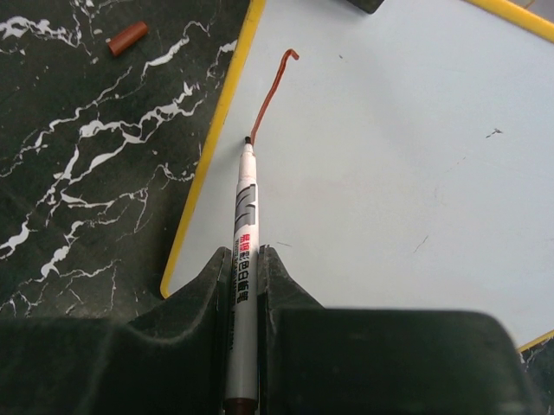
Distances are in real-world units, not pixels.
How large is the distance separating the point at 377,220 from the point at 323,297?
93 millimetres

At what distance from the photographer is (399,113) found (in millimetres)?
193

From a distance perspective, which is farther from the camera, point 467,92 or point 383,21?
point 467,92

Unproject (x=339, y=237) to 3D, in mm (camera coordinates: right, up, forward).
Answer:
(43, -20, 257)

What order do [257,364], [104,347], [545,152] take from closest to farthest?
[104,347] → [257,364] → [545,152]

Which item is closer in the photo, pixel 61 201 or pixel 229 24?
pixel 61 201

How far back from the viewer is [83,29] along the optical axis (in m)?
0.333

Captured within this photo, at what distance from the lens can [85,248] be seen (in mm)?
313

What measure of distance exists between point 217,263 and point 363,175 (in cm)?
12.5

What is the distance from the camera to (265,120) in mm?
196

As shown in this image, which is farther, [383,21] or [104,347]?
[383,21]

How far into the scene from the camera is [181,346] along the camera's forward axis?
0.176 feet

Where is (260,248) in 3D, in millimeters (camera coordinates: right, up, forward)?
(-7, -16, 147)

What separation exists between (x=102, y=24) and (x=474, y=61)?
317 millimetres

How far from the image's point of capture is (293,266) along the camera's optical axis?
0.278 meters

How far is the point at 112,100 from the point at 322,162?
0.223m

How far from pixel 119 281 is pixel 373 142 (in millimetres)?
241

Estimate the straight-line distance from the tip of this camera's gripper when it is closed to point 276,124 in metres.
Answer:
0.080

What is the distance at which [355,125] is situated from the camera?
7.80 inches

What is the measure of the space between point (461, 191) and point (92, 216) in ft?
0.937

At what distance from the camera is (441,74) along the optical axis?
0.586ft

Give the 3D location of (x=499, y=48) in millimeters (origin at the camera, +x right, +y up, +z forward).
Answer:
(100, 71, 170)

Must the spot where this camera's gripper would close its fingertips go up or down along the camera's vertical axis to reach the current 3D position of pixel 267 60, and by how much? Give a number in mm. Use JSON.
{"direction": "up", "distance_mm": 87}

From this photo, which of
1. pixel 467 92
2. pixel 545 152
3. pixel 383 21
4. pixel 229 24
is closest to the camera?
pixel 383 21

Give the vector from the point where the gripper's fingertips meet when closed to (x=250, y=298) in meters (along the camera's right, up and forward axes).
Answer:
(0.004, -0.011, -0.025)

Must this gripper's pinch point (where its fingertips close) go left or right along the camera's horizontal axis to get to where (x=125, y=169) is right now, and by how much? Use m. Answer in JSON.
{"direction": "left", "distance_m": 0.123}

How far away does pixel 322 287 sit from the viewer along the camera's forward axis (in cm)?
29.6
